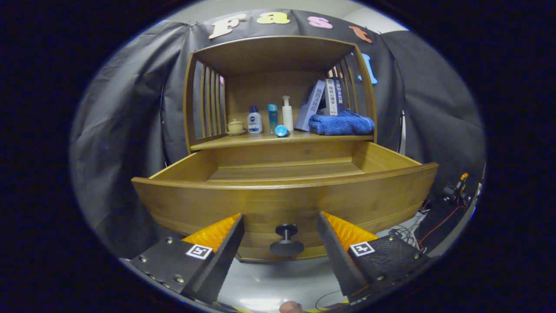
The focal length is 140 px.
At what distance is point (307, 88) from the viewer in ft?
2.04

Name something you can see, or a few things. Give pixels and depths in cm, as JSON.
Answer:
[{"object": "white pump bottle", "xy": [287, 113], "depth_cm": 59.9}, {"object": "small lidded pot", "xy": [235, 126], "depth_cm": 57.9}, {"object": "blue folded towel", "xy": [341, 122], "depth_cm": 33.8}, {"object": "white-and-blue bottle", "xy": [255, 121], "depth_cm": 58.2}]

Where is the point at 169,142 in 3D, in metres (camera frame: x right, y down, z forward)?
(-0.600, -0.123, 0.586)

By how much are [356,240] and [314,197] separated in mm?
68

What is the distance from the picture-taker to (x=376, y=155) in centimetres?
31.7

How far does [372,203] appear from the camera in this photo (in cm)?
14.7

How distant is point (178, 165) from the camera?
255 mm

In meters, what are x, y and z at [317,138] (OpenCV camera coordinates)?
(0.092, -0.068, 0.350)

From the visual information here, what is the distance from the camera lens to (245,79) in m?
0.60

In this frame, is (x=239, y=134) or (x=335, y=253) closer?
(x=335, y=253)

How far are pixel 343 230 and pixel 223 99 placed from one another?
734mm

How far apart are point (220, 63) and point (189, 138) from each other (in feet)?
1.27

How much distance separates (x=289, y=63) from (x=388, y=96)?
71.4 centimetres

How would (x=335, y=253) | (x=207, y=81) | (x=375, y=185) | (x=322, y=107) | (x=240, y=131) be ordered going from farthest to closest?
(x=240, y=131)
(x=322, y=107)
(x=207, y=81)
(x=375, y=185)
(x=335, y=253)

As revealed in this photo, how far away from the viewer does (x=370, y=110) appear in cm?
33.1

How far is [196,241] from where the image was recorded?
0.256 feet

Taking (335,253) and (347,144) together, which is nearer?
(335,253)

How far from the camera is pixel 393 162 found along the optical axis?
241 millimetres
